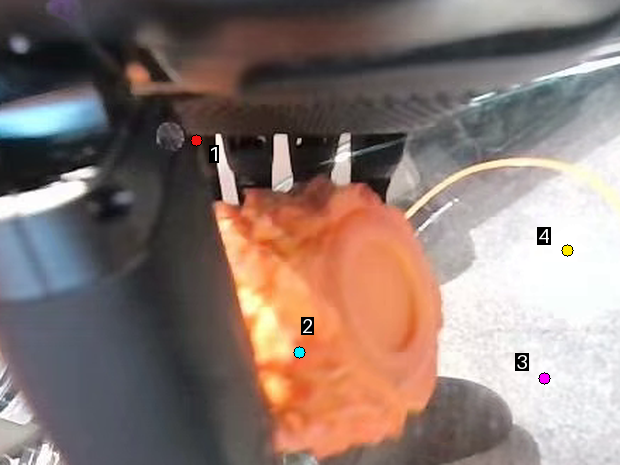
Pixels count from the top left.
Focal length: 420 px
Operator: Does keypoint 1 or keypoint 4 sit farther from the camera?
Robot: keypoint 4
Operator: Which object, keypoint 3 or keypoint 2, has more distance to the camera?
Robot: keypoint 3
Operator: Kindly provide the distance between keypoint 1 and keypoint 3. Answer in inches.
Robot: 6.4
